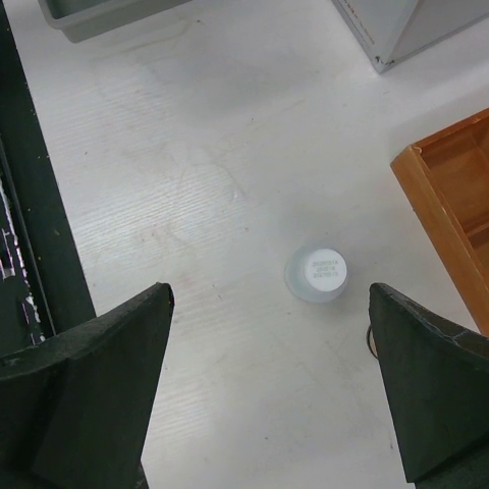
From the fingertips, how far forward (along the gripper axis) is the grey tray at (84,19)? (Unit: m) 0.299 m
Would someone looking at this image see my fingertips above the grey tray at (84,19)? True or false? False
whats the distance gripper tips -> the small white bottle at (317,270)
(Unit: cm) 11.6 cm
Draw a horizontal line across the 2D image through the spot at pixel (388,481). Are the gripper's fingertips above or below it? Above
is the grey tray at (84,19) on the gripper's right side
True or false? False
